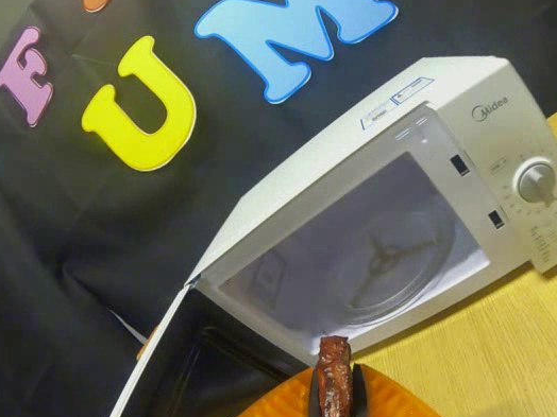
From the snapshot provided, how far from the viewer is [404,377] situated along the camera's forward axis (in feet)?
1.030

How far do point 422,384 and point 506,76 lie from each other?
1.090ft

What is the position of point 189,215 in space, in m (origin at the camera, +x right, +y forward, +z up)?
(-0.218, 0.833, -0.018)

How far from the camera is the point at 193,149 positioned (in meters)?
0.775

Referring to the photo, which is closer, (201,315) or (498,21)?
(201,315)

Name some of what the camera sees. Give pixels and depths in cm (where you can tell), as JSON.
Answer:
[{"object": "white boxy metal microwave", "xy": [456, 108], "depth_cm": 20.9}, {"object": "round glass turntable", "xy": [391, 257]}]

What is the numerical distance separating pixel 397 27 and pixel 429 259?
1.696 feet

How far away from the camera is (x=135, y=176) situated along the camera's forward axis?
82.7 cm

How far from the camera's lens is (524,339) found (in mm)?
242

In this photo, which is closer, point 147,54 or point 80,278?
point 147,54

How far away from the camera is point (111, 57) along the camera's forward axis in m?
0.727

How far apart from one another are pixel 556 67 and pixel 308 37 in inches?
19.96

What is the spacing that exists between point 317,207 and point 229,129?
503 millimetres

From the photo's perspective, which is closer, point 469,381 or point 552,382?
point 552,382

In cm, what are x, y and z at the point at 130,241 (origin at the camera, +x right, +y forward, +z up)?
(-40.6, 88.4, -9.4)

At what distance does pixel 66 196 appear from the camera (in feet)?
2.853

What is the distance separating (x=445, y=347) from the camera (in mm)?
307

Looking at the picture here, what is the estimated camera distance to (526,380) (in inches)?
8.11
